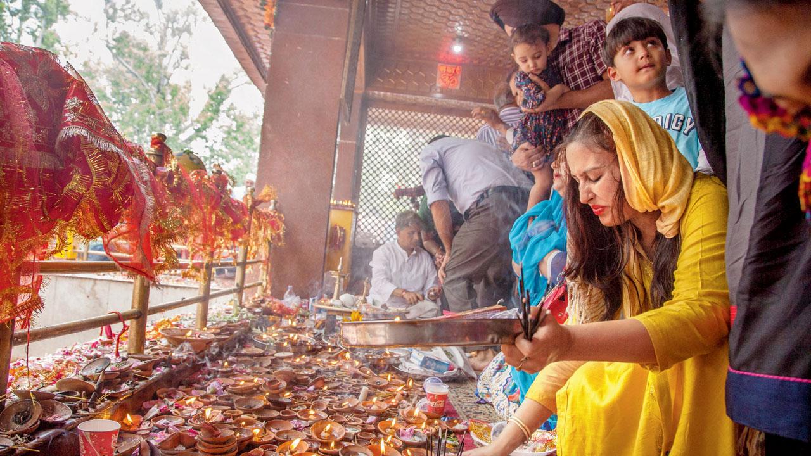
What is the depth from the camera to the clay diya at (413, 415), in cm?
261.1
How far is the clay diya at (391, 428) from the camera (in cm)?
243.8
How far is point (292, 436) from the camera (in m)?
2.22
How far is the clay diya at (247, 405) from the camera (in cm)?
252.9
